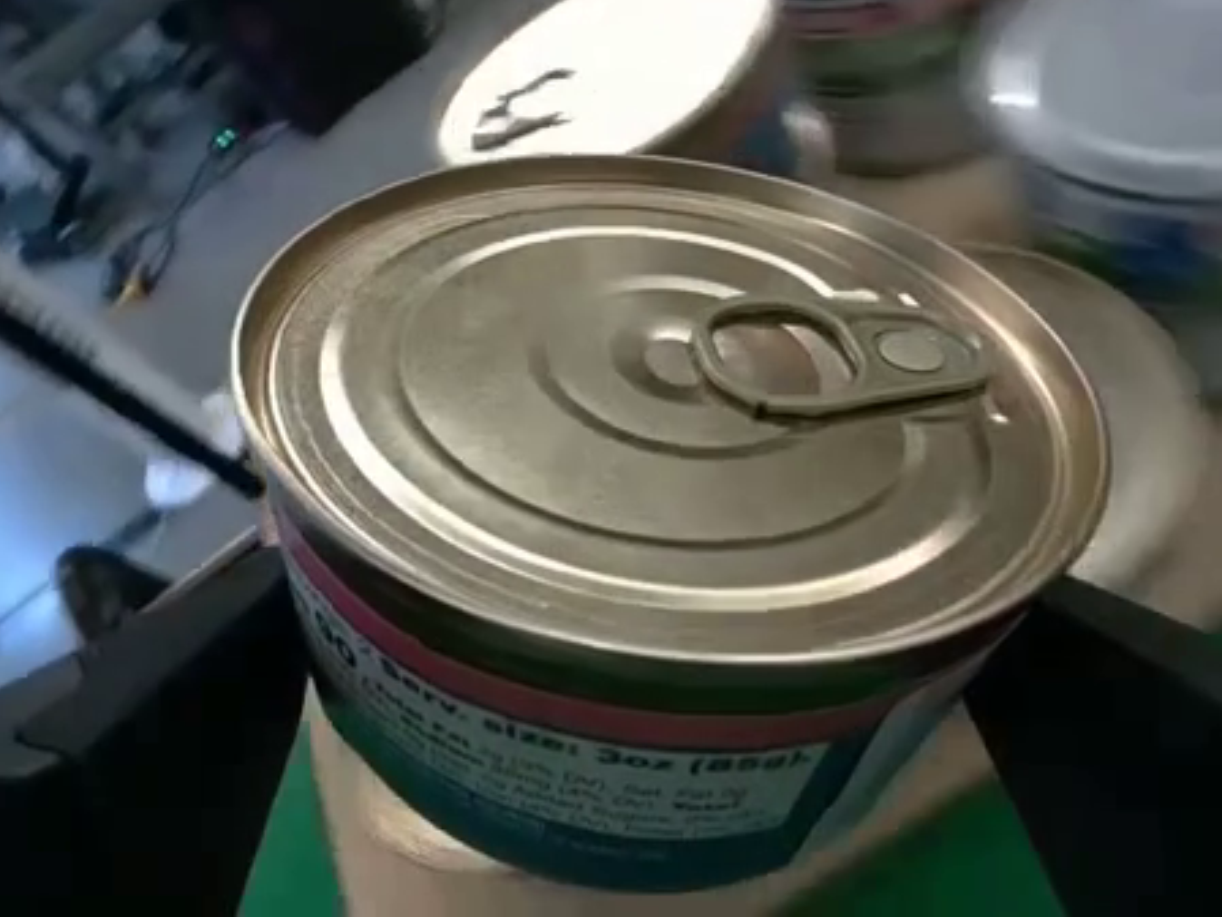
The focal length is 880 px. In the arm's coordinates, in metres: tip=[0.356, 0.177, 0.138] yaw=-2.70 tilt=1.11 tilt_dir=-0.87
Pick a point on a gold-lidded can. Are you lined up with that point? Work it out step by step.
Gold-lidded can: pixel (673, 455)
Spot straight below the gripper: (637, 588)
Gap right in the image: about 0.015 m
Gap up in the image: about -0.005 m, ignoring height (the point only appears above the landing spot because of the viewpoint)
Image right, in the arm's axes = (cos(yaw), sin(yaw)) = (cos(-2.70), sin(-2.70)) = (-0.904, -0.427)
Image up, in the arm's axes = (-sin(yaw), cos(yaw)) = (0.427, -0.904)
Move = gap right * image right + gap up * image up = 0.015 * (-0.904, -0.427) + (-0.005) * (0.427, -0.904) = (-0.016, -0.002) m
Goal = tip + move = (0.356, 0.177) + (-0.016, -0.002) = (0.340, 0.175) m
Distance to move = sqrt((-0.016)^2 + (-0.002)^2) = 0.016 m
Lined up (within 0.02 m)? 0.016 < 0.02, so yes
